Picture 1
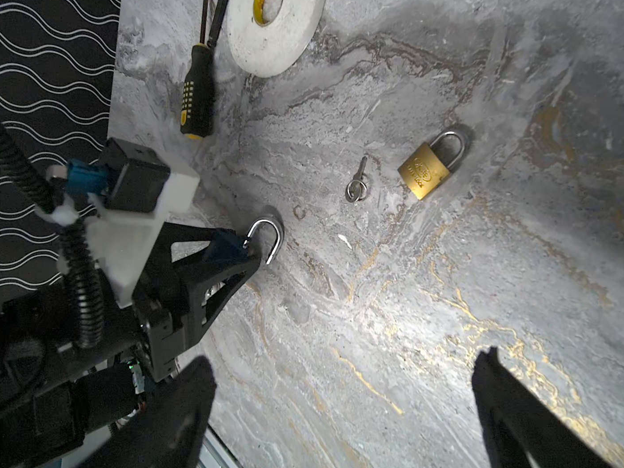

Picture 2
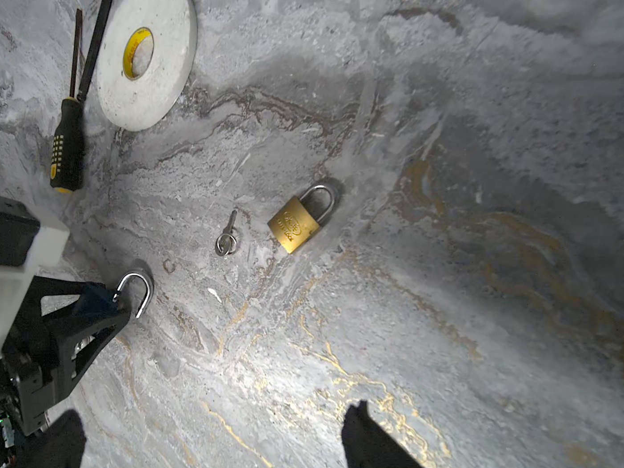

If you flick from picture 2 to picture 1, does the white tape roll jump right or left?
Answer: Right.
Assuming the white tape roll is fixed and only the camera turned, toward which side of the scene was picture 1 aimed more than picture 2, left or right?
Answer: Left.
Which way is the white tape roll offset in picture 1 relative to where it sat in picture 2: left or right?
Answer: Right.
